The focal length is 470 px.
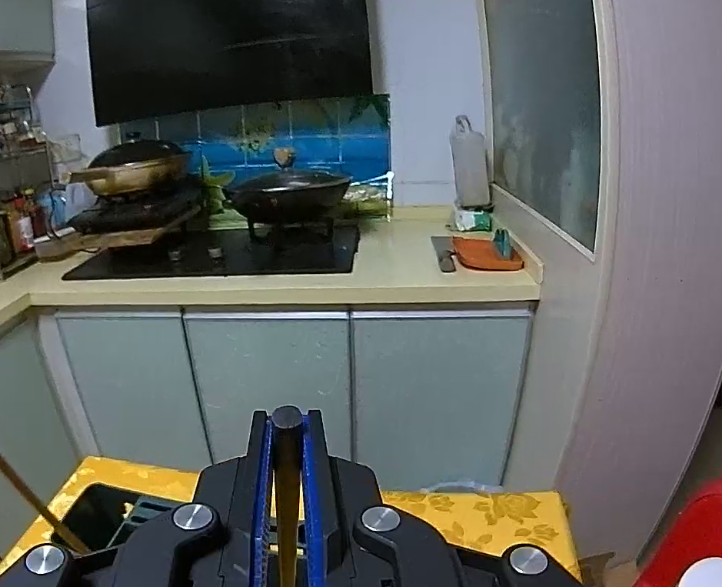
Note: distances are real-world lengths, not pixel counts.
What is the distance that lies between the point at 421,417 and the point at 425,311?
0.259 meters

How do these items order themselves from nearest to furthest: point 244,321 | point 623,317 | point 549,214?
point 623,317
point 549,214
point 244,321

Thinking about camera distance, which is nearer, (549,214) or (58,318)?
(549,214)

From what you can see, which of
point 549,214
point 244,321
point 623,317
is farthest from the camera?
point 244,321

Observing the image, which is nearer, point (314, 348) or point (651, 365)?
point (651, 365)

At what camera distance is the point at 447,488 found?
109.8 centimetres

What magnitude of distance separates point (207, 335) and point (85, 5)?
1.112m

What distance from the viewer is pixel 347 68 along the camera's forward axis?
1.175 meters

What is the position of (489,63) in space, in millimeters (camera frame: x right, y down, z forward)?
(396, -667, 1240)

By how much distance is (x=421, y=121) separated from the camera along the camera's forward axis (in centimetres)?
134.1

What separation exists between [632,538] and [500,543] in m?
0.631

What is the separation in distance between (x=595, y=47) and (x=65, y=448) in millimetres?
1523

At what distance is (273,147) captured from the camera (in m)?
1.383

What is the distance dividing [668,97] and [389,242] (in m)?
0.798

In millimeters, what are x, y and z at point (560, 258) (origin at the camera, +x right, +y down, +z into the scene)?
(364, -65, 803)

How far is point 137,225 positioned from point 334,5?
0.778 meters

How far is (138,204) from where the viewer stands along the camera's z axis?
1.086 meters

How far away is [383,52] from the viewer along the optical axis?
4.160 feet

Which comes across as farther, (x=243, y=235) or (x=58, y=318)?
(x=243, y=235)

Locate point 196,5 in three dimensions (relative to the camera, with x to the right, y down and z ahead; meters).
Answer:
(-0.428, -0.820, 1.098)

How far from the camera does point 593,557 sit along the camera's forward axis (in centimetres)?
84.5

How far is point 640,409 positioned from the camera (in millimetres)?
701

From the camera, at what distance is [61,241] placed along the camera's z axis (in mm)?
1200
